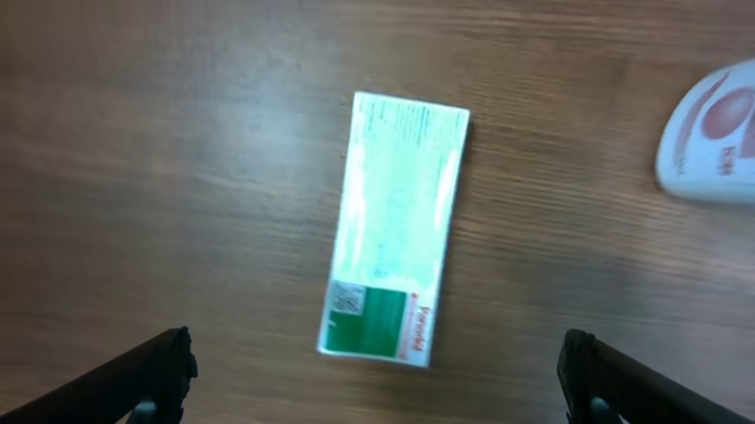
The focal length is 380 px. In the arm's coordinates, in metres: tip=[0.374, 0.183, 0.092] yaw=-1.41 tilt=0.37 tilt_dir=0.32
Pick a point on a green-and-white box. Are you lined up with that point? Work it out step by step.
Green-and-white box: pixel (407, 136)
Going straight down, the gripper lands at: (387, 269)
Gap right in the picture ≈ 0.008 m
Gap up in the picture ≈ 0.062 m
Picture right, in the arm's axes = (cos(yaw), sin(yaw)) = (cos(-1.41), sin(-1.41)) = (0.160, -0.987)
Picture up, in the arm's axes = (-sin(yaw), cos(yaw)) = (0.987, 0.160)
Move = gap right × picture right + gap up × picture up = 0.008 × (0.160, -0.987) + 0.062 × (0.987, 0.160) = (0.062, 0.002) m
Target = tip + move = (0.374, 0.183) + (0.062, 0.002) = (0.436, 0.185) m
Distance to move = √(0.062² + 0.002²) = 0.062 m
Lined up (within 0.02 m)? 0.062 ≥ 0.02, so no
